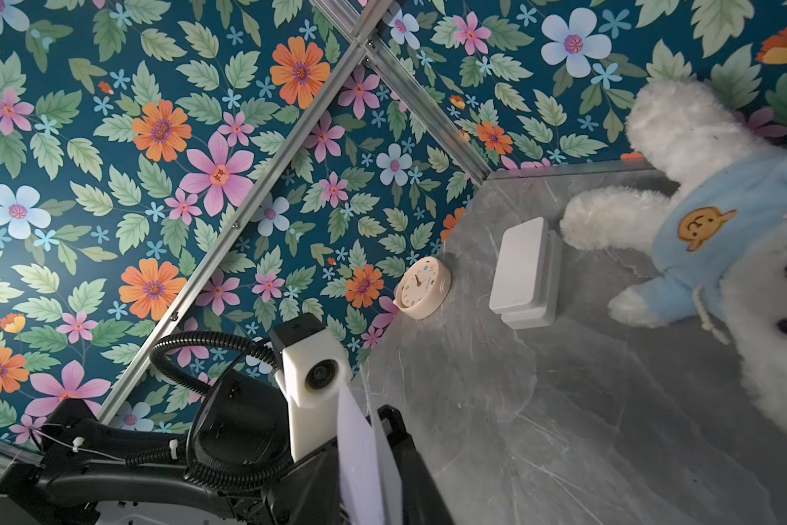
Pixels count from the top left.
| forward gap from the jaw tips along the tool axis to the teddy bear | 18.6 cm |
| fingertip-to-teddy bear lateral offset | 28.6 cm right |
